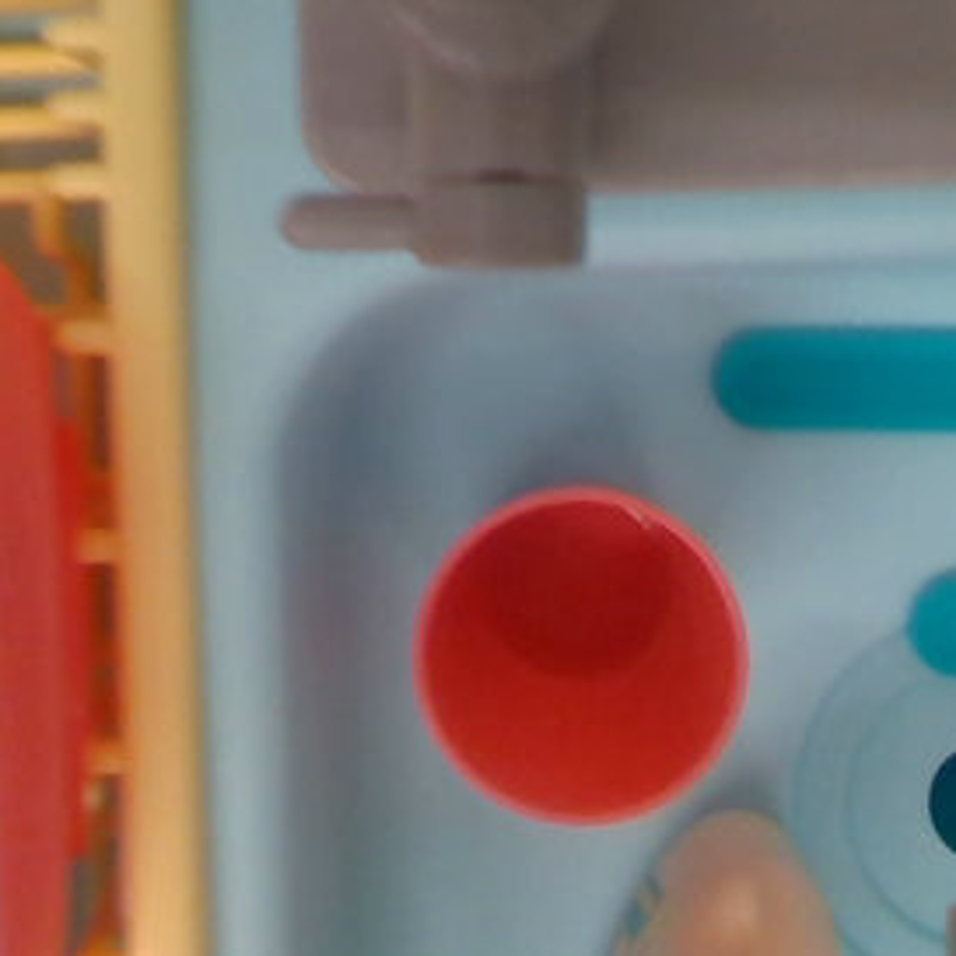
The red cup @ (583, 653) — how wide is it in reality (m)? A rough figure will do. Approximately 0.04 meters
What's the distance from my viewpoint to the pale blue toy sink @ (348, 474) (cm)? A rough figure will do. Approximately 30 centimeters
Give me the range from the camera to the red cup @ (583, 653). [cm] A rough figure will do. Approximately 31 centimeters
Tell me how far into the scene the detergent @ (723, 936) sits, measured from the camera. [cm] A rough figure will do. Approximately 27 centimeters
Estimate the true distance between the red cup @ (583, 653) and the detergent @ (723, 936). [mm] Approximately 51 millimeters
